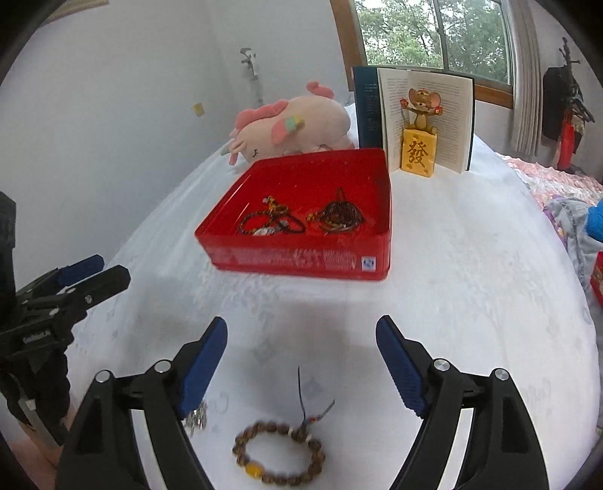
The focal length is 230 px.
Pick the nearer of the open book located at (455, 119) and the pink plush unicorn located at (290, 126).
the open book

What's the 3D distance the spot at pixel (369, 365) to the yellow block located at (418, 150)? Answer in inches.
about 15.3 inches

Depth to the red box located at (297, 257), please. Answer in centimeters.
about 26.0 centimeters

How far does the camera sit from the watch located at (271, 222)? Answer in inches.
about 14.9 inches

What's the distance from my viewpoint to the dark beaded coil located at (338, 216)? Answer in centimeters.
about 33.5 centimeters

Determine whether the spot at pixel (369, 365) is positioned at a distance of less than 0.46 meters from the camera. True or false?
true

